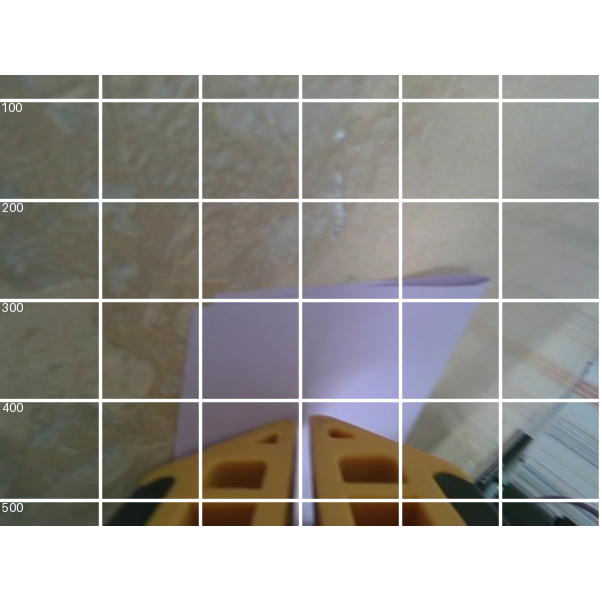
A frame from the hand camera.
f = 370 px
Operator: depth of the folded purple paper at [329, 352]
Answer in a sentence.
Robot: Along the camera's viewing axis, the folded purple paper at [329, 352] is 8.6 cm out.
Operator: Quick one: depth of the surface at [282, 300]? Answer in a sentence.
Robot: The image puts the surface at [282, 300] at a depth of 6.8 cm.
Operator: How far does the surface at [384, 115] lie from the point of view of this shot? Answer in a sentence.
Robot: In camera coordinates, the surface at [384, 115] has a depth of 6.1 cm.
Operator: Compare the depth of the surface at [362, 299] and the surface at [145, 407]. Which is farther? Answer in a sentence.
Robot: Looking at the surface at [362, 299] and the surface at [145, 407], the one further back is the surface at [362, 299].
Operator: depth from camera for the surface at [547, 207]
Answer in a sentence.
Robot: The camera's distance to the surface at [547, 207] comes out to 12.8 cm.
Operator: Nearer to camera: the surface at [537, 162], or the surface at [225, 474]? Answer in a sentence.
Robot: In the comparison between the surface at [537, 162] and the surface at [225, 474], the closer to the camera is the surface at [225, 474].
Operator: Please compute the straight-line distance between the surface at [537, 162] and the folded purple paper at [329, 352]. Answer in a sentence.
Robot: The distance of the surface at [537, 162] from the folded purple paper at [329, 352] is about 8.4 cm.
